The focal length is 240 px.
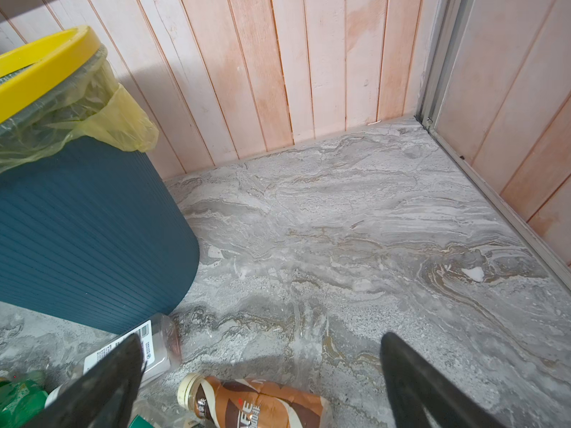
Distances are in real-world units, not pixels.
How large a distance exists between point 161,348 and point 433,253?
36.6 centimetres

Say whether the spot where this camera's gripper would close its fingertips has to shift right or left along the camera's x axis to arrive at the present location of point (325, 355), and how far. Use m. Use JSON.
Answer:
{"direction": "right", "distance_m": 0.056}

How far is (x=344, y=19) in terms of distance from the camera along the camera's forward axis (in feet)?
1.367

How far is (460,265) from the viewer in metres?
0.327

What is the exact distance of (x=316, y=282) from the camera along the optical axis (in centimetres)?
34.2

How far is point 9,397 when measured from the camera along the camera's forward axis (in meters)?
0.281

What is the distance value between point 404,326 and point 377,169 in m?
0.250

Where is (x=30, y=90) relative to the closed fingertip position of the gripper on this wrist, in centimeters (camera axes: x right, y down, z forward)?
(-15.2, -12.4, 4.1)

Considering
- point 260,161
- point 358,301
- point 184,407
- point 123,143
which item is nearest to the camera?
point 123,143

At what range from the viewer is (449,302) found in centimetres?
30.3

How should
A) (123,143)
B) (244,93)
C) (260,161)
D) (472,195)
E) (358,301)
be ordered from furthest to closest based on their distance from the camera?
(260,161)
(244,93)
(472,195)
(358,301)
(123,143)

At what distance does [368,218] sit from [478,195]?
0.156 m

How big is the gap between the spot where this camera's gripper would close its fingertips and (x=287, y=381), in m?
0.226

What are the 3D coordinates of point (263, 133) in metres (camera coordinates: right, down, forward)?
(-0.053, -0.173, 0.540)

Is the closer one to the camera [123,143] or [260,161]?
[123,143]

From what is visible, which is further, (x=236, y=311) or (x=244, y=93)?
(x=244, y=93)

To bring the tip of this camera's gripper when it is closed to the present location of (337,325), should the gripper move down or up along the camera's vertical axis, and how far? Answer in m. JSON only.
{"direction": "down", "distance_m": 0.080}

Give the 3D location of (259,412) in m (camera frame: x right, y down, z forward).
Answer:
(-0.024, 0.168, 0.218)

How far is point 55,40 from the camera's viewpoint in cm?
24.2

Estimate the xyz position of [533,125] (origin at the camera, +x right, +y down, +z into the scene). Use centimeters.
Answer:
(33.2, -11.2, 36.1)

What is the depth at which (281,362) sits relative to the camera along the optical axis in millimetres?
290

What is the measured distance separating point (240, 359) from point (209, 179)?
1.146 feet

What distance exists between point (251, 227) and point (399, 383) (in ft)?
1.134

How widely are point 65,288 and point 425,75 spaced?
65.0 cm

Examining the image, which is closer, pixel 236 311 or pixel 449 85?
pixel 236 311

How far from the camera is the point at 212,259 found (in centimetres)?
39.4

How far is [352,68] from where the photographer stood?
474 millimetres
